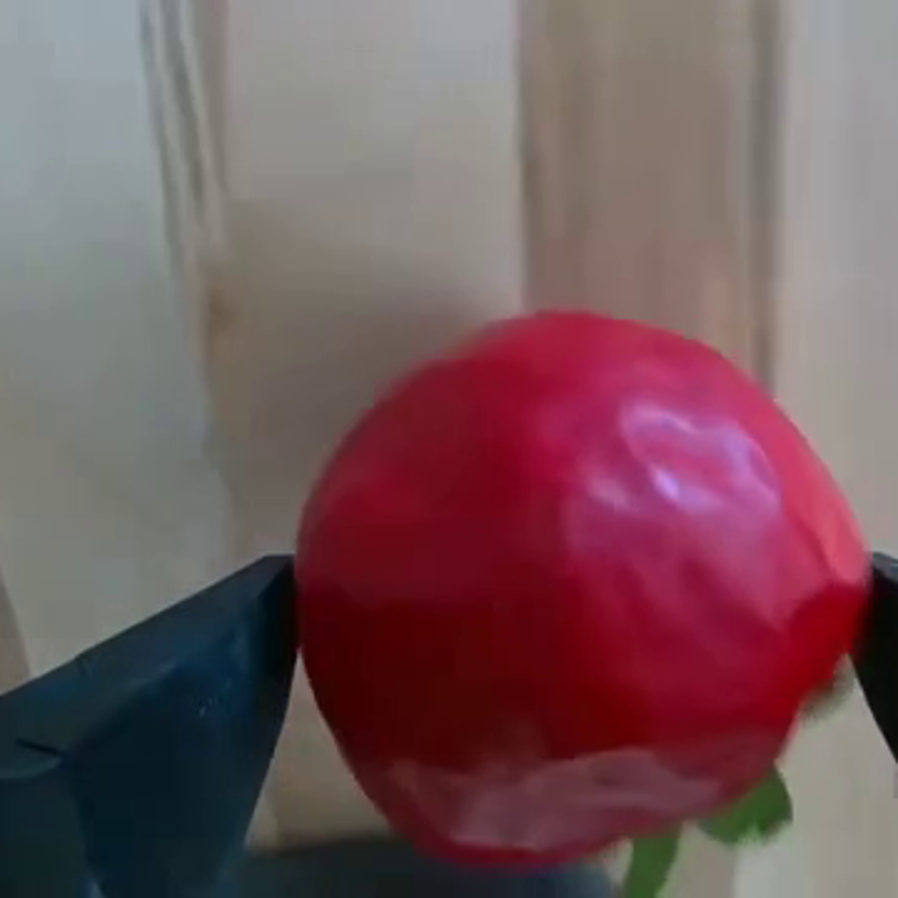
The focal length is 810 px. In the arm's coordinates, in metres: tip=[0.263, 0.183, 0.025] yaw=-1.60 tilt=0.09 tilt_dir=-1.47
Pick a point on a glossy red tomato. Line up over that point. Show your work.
Glossy red tomato: at (584, 569)
Spot straight below the gripper: (586, 590)
Error right in the image ≈ -0.005 m
Error up in the image ≈ 0.016 m
Image right, in the arm's axes = (cos(yaw), sin(yaw)) = (cos(-1.60), sin(-1.60)) = (-0.029, -1.000)
Image up, in the arm's axes = (-sin(yaw), cos(yaw)) = (1.000, -0.029)
Move = error right × image right + error up × image up = -0.005 × (-0.029, -1.000) + 0.016 × (1.000, -0.029) = (0.016, 0.005) m
Target = tip + move = (0.263, 0.183) + (0.016, 0.005) = (0.279, 0.188) m
Distance to move = √(0.016² + 0.005²) = 0.017 m
Lined up to begin with (within 0.02 m)? 0.017 < 0.02, so yes
